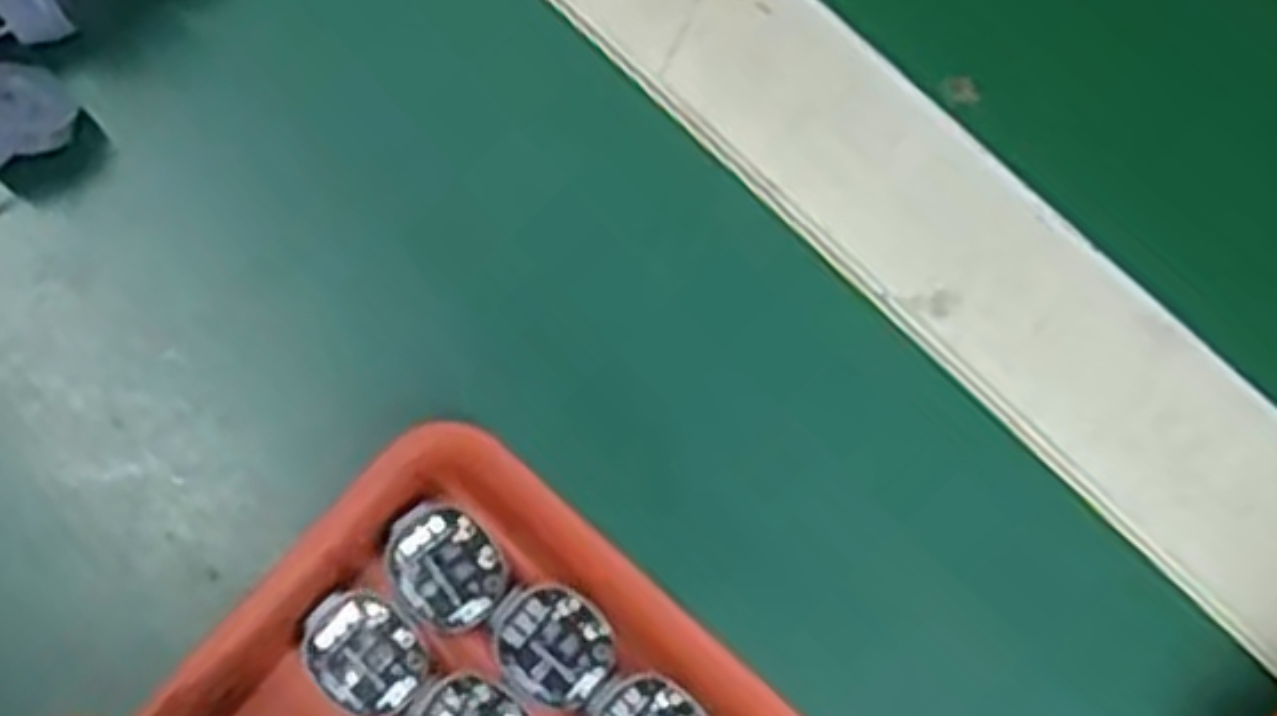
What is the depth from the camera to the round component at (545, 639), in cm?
34.1
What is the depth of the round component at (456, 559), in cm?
34.7
